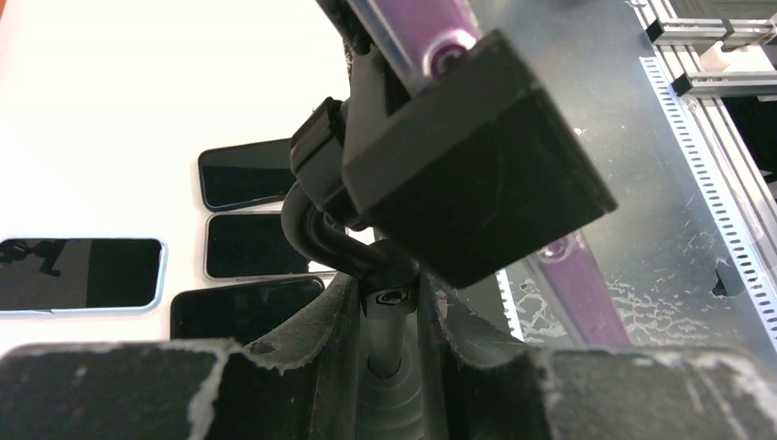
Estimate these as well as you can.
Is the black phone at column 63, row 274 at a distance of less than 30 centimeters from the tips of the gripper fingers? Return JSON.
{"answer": false}
